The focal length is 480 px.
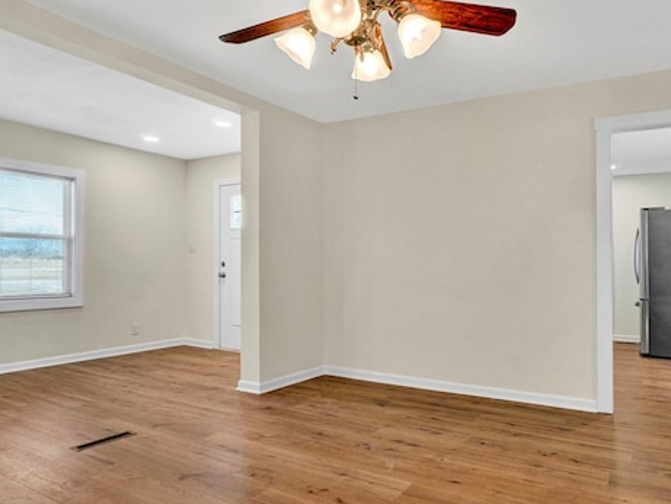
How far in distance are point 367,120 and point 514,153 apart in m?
1.47

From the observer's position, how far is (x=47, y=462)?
2.74 metres

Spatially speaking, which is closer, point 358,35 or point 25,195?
point 358,35

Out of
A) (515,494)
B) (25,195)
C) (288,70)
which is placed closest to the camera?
(515,494)

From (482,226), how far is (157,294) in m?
4.45

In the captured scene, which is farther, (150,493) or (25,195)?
(25,195)

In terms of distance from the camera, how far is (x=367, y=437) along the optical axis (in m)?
2.98

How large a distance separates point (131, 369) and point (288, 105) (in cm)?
316

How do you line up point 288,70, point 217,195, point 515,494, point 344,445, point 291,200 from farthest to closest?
point 217,195
point 291,200
point 288,70
point 344,445
point 515,494

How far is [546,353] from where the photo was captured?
11.8 feet

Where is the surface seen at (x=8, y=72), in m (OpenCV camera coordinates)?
(-2.46, -1.35, 3.87)

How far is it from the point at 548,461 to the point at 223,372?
11.0 ft

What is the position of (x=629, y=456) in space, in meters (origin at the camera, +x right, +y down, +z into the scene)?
(1.66, 1.15, 2.58)

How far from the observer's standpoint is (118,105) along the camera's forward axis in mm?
4569

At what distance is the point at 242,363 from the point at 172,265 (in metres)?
2.98

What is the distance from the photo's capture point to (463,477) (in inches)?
93.8

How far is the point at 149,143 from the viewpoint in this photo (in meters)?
5.96

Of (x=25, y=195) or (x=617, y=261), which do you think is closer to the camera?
(x=25, y=195)

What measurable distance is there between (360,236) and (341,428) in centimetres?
200

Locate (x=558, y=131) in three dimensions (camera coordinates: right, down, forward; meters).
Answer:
(1.72, -0.92, 3.62)

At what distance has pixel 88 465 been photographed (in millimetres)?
2686

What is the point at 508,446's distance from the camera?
109 inches

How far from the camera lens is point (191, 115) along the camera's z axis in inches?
190
